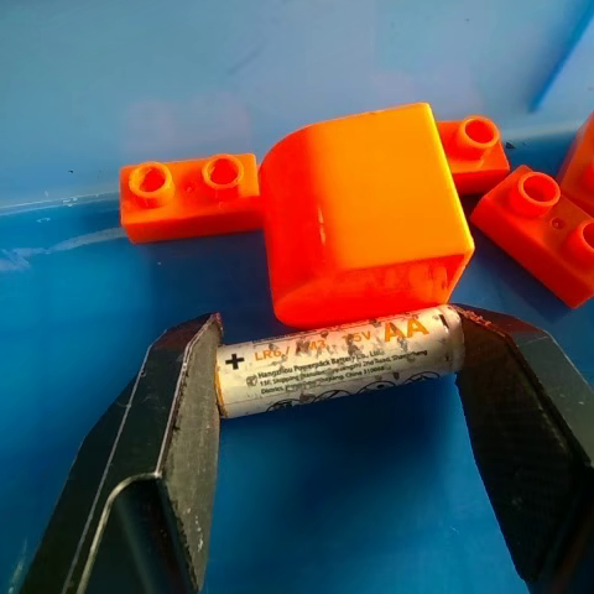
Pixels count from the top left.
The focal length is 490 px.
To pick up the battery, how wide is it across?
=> 13 millimetres
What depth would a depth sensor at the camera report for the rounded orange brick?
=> 80 millimetres
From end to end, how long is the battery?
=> 47 millimetres
